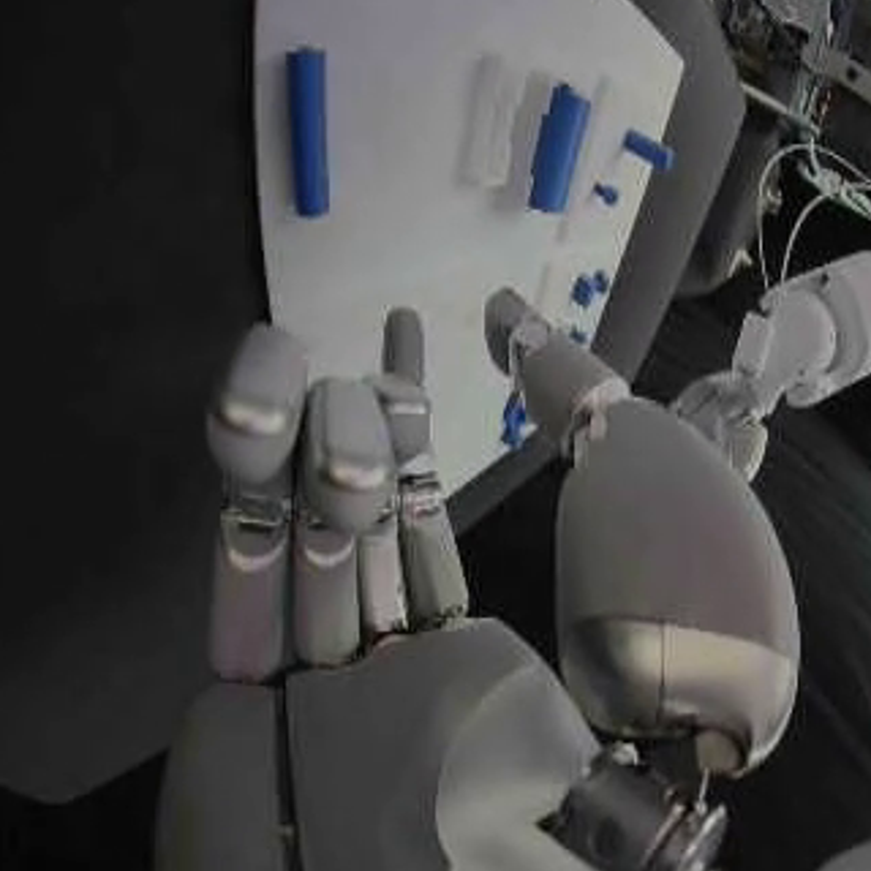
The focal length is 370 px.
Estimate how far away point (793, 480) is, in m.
1.50
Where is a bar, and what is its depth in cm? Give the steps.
Pixel: (308, 129)
Edge pixels: (305, 47), (310, 216)
Size in pixels = √((310 − 305)² + (216 − 47)²) = 169 px
Physical size ≈ 5.0 cm
Distance from the camera = focal length × physical size / size in pixels = 370 × 5.0 / 169 = 10.9 cm
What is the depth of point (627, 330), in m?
0.59
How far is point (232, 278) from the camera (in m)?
0.13
